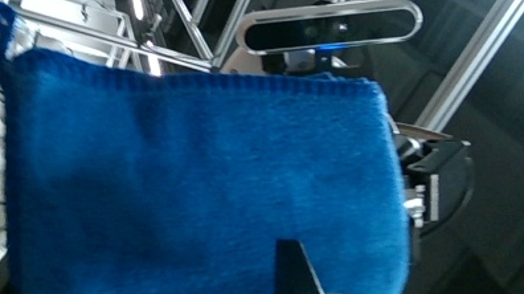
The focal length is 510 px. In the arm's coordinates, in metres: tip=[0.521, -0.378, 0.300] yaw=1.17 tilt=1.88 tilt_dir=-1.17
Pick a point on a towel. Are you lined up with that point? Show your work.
Towel: at (188, 225)
Going straight down, the gripper lands: left of the image
Offset right in the image ≈ 0.028 m
Offset up in the image ≈ -0.007 m
Image right, in the arm's axes = (cos(yaw), sin(yaw)) = (cos(1.17), sin(1.17)) = (0.390, 0.921)
Image up, in the arm's axes = (-sin(yaw), cos(yaw)) = (-0.921, 0.390)
Move = offset right * image right + offset up * image up = 0.028 * (0.390, 0.921) + (-0.007) * (-0.921, 0.390) = (0.017, 0.023) m
Target = tip + move = (0.521, -0.378) + (0.017, 0.023) = (0.538, -0.355) m
Length of the move = sqrt(0.017^2 + 0.023^2) = 0.029 m
Lined up (within 0.02 m)? 0.029 >= 0.02, so no
